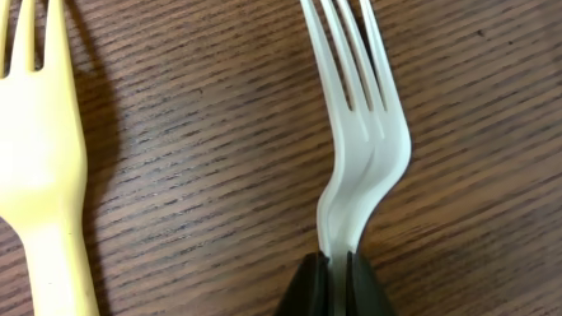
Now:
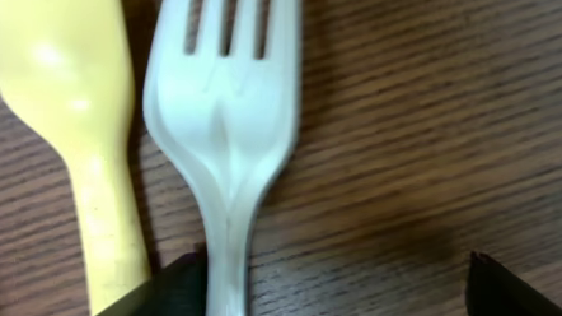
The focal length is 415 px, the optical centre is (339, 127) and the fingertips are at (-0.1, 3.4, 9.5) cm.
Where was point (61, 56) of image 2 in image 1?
[20, 138]
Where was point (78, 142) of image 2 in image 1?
[34, 219]
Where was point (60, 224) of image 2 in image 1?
[15, 306]
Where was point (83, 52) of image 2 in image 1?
[40, 133]
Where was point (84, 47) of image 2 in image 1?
[41, 128]
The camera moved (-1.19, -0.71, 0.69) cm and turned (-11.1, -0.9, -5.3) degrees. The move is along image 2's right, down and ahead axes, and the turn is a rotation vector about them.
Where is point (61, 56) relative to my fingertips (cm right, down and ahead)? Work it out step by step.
In image 1: (20, 138)
Lens distortion: small
With the camera's turn undone = (20, 138) rotated by (11.1, 0.9, 5.3) degrees = (28, 28)
Shift in x = 28 - 61 = -33 px
Pixels from centre = 28 - 339 = -311 px
Depth = (focal length · move right - pixels from centre · move ahead) / shift = (415 · (-1.19) - (-311) · 0.69) / (-33) = (-493.85 - (-214.59)) / (-33) = -279.26 / (-33) = 8.5 cm
Right of the camera = (x - centre x) · depth / focal length = (61 - 339) · 8.5 / 415 = -5.7 cm
Down from the camera = (y - centre y) · depth / focal length = (56 - 127) · 8.5 / 415 = -1.5 cm
From the fingertips = (right, down, depth) - fingertips = (-5.7, -1.5, 8.5) - (-0.1, 3.4, 9.5) = (-5.6, -4.9, -1.0) cm
Between the fingers? no
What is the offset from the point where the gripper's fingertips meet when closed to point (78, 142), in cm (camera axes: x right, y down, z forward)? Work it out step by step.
In image 1: (34, 219)
Lens distortion: small
With the camera's turn undone = (34, 219) rotated by (11.1, 0.9, 5.3) degrees = (46, 109)
Shift in y = 109 - 142 = -33 px
Pixels from centre = 109 - 127 = -18 px
Depth = (focal length · move down - pixels from centre · move ahead) / shift = (415 · (-0.71) - (-18) · 0.69) / (-33) = (-294.65 - (-12.42)) / (-33) = -282.23 / (-33) = 8.6 cm
Right of the camera = (x - centre x) · depth / focal length = (78 - 339) · 8.6 / 415 = -5.4 cm
Down from the camera = (y - centre y) · depth / focal length = (142 - 127) · 8.6 / 415 = 0.3 cm
From the fingertips = (right, down, depth) - fingertips = (-5.4, 0.3, 8.6) - (-0.1, 3.4, 9.5) = (-5.3, -3.1, -0.9) cm
Between the fingers? no
